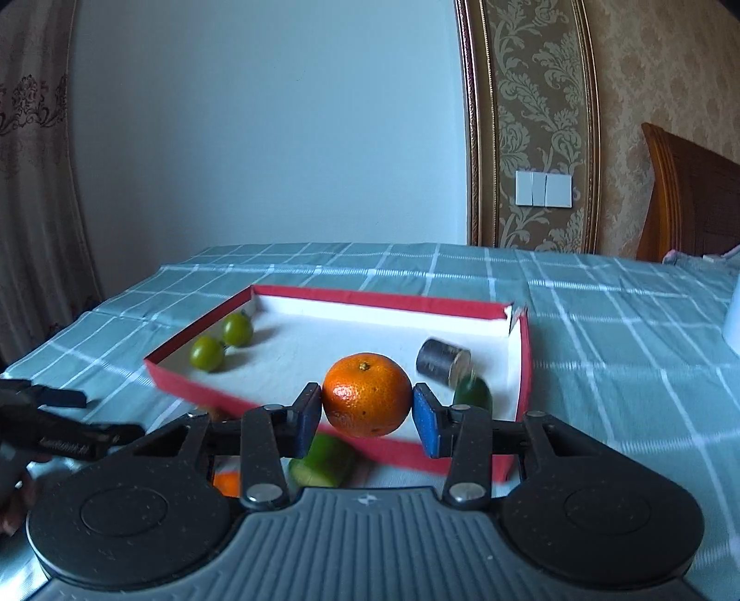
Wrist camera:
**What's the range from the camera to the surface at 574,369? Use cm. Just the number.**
27.3

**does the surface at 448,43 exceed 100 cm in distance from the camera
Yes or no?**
No

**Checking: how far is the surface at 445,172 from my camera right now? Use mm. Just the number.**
834

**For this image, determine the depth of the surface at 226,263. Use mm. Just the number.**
645

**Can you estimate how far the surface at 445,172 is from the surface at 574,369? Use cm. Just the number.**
69.3

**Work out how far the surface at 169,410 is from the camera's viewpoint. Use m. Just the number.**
0.258

